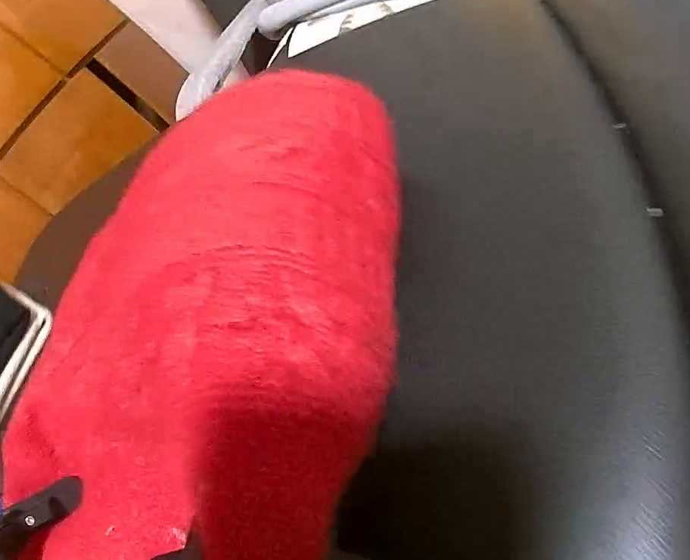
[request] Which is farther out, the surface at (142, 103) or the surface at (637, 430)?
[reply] the surface at (142, 103)
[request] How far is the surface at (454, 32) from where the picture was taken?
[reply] about 34.7 centimetres
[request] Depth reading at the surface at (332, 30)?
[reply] about 72.5 centimetres
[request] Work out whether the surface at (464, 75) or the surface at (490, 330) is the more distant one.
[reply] the surface at (464, 75)
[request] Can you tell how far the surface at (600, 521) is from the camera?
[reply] about 11.9 centimetres
